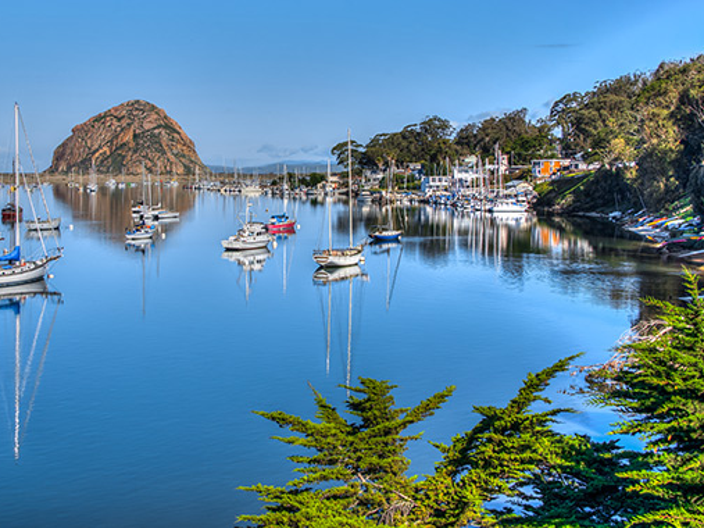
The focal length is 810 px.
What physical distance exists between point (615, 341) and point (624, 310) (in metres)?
8.28

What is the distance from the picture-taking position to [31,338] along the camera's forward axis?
4095 cm

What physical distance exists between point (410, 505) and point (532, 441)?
267cm

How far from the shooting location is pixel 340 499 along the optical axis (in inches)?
587

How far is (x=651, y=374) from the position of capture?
13.8 meters

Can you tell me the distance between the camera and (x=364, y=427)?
1687 centimetres

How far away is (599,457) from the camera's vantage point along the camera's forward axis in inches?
612

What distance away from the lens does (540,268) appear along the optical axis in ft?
223

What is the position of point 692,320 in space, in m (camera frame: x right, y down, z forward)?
(5.58, 0.92, 13.62)

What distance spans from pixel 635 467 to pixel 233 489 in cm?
1183

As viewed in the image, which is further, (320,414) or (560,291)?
(560,291)

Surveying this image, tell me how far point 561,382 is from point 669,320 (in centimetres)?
1848

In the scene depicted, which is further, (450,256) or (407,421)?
(450,256)

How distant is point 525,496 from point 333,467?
3961 millimetres

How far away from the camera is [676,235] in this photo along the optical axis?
268 feet

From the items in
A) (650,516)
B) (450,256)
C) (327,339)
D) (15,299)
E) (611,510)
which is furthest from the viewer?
(450,256)

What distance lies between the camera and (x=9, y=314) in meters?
46.6

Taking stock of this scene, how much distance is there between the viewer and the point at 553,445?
15836 millimetres

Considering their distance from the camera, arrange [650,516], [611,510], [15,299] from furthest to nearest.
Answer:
[15,299]
[611,510]
[650,516]

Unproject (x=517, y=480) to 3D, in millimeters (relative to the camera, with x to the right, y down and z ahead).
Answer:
(3378, 4426, 16778)

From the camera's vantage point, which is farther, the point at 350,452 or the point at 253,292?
the point at 253,292

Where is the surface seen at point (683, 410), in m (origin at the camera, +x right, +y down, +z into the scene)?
(5.22, 2.31, 13.04)

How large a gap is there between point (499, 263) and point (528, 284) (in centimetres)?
1209
